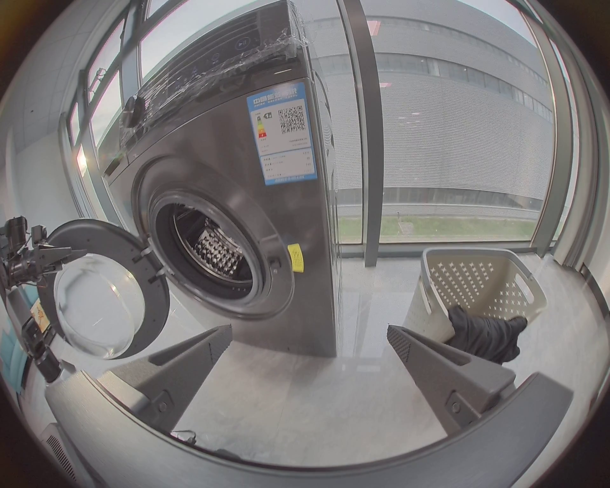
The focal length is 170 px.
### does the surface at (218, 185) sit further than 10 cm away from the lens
yes

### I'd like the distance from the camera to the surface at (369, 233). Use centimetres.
78.2 cm

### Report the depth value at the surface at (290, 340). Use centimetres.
46.8 cm

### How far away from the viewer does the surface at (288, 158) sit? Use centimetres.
17.9 cm

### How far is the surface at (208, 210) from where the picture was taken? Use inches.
9.9 in

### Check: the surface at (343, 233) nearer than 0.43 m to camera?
no

